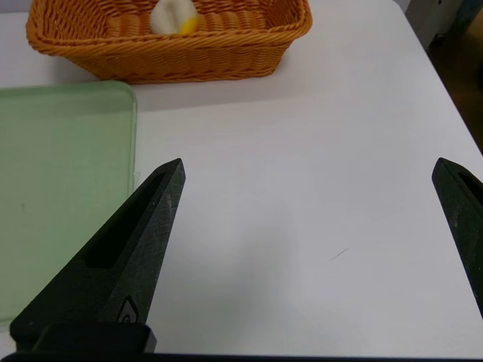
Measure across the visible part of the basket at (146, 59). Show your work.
Physical size ≈ 26.1 cm
Edge pixels: (28, 41), (292, 41)
Size in the image = 292 - 28 = 264 px
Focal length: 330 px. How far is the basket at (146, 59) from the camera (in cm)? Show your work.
Depth = focal length × physical size / size in the image = 330 × 26.1 / 264 = 32.6 cm
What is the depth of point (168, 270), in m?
0.302
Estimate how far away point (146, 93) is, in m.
0.405
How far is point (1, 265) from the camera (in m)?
0.293
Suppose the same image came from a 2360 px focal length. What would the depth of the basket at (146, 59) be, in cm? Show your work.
Depth = focal length × physical size / size in the image = 2360 × 26.1 / 264 = 233.3 cm
